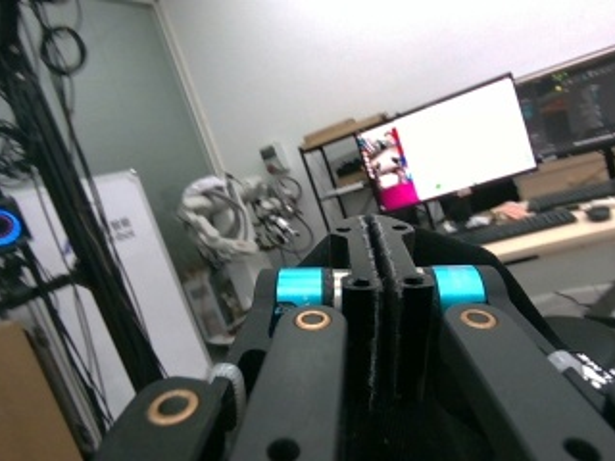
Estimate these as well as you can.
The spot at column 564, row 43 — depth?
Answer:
230 cm
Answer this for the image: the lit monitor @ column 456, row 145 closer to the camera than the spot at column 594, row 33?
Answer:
yes
